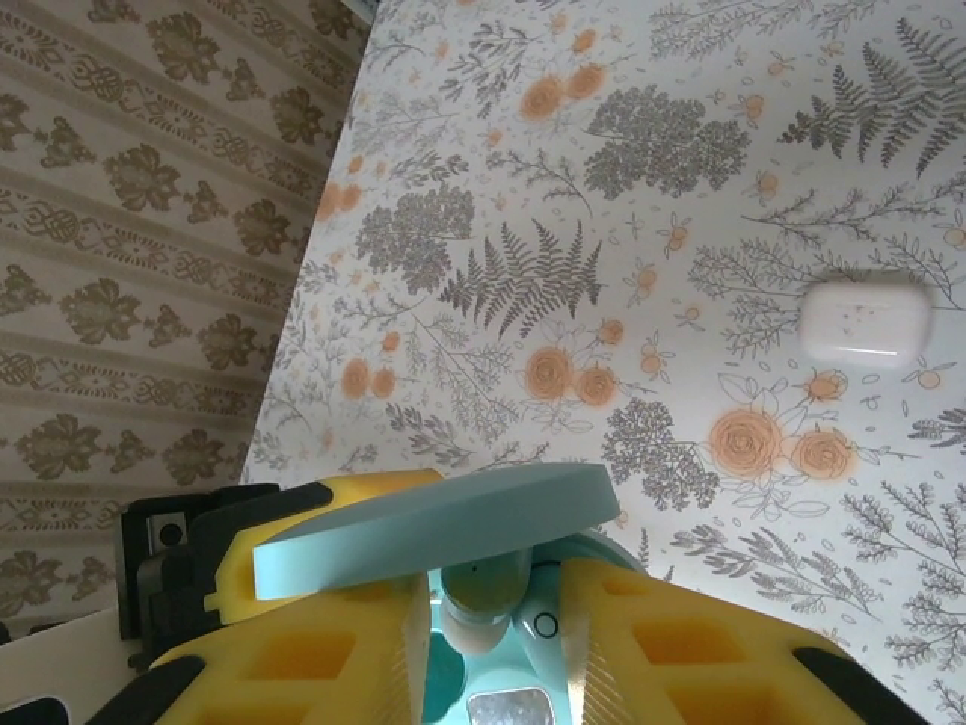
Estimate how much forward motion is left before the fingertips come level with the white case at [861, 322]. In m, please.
About 0.218 m
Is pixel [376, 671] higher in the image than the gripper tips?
No
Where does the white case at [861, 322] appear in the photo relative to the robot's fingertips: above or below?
Above
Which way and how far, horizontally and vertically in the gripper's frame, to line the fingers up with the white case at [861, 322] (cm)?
Right: 19.8 cm, down: 4.0 cm
